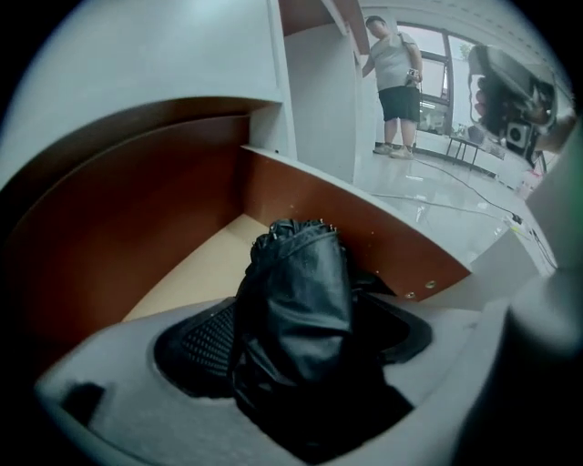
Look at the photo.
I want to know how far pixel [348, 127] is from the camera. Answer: 45.8 centimeters
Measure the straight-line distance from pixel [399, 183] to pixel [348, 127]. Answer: 44.4 centimeters
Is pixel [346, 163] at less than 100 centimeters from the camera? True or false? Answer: true
